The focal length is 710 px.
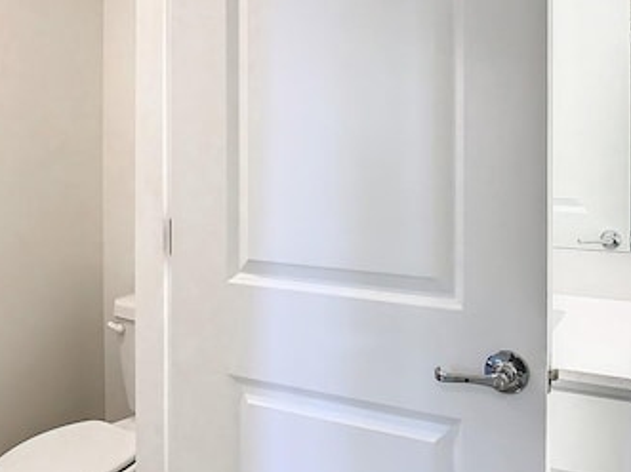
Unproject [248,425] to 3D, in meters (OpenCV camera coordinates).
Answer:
(-0.14, 0.39, 1.51)

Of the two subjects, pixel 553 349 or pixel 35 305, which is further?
pixel 35 305

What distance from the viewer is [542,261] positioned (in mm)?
1149

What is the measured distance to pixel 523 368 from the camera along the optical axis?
119 cm

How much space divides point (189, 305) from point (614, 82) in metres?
1.15

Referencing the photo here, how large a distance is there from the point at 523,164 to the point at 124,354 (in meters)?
1.67

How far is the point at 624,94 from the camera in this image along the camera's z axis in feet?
5.56

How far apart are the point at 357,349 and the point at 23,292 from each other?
1.54 metres

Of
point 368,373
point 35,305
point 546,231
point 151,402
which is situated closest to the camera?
point 546,231

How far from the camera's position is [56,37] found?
2460 mm

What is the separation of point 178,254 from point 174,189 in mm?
140

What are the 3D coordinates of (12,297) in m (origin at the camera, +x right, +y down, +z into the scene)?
(-1.01, 0.20, 2.43)

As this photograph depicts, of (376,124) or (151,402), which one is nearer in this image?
(376,124)

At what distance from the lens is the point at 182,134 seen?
1.49 meters

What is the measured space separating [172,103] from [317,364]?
0.62m

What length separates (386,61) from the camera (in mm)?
1246

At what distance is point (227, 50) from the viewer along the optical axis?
1.41 metres

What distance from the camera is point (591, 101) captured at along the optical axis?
5.70ft

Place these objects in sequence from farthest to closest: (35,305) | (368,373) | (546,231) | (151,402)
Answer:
(35,305) > (151,402) > (368,373) > (546,231)

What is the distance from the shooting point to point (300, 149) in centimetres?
136

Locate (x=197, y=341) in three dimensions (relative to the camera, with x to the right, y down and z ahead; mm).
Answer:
(-252, 222, 1555)

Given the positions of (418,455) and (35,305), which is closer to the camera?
(418,455)

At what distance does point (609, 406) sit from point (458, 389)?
0.30 meters
